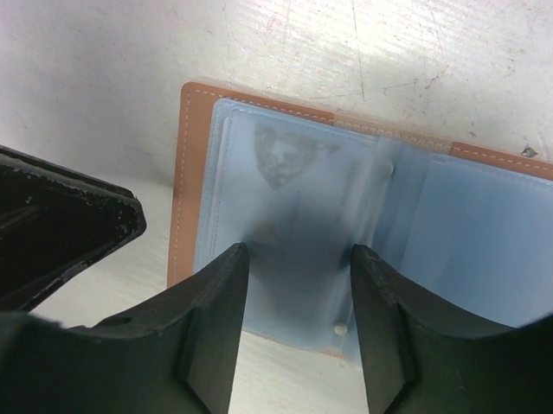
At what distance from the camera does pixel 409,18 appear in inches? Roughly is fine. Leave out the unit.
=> 5
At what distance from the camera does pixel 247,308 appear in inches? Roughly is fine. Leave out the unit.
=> 7
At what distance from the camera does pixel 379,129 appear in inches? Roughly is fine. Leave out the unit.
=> 5
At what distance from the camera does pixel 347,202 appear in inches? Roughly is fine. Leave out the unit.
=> 5
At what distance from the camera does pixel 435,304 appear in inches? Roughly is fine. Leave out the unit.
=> 3
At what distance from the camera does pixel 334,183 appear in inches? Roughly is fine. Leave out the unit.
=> 5
